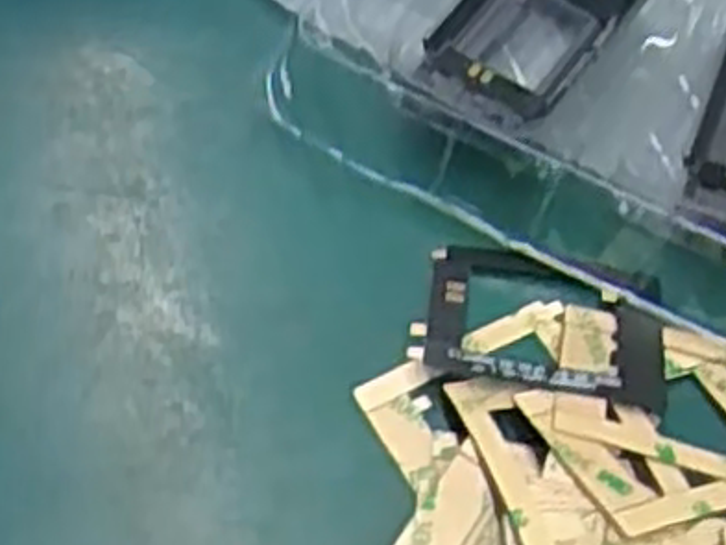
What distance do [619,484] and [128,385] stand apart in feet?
0.348

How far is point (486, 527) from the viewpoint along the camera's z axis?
0.257 m

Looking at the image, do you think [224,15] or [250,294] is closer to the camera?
[250,294]

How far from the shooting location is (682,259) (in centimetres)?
31.1

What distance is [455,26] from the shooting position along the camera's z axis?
0.317 meters

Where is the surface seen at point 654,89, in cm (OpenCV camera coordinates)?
(7.3, -4.6, 32.6)

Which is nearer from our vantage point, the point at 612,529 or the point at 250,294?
the point at 612,529

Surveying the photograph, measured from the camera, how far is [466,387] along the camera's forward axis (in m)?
0.277

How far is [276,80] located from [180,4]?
41mm

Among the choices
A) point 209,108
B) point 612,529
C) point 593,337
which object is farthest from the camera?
point 209,108

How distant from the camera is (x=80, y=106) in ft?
1.042

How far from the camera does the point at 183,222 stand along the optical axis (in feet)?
1.003

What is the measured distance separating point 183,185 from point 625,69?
0.115m

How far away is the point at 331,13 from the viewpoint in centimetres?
32.2

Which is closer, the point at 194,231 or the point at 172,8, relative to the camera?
the point at 194,231

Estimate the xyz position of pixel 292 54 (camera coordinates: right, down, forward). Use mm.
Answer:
(-18, -55, 320)

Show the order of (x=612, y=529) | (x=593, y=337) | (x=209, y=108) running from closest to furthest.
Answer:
1. (x=612, y=529)
2. (x=593, y=337)
3. (x=209, y=108)

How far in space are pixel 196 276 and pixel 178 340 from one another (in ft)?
0.060

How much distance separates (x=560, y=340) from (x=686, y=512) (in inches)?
1.98

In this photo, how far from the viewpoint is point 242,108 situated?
0.320 m

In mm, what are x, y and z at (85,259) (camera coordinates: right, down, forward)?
(-66, -3, 297)

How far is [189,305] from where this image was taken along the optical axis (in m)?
0.292

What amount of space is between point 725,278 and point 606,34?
68mm
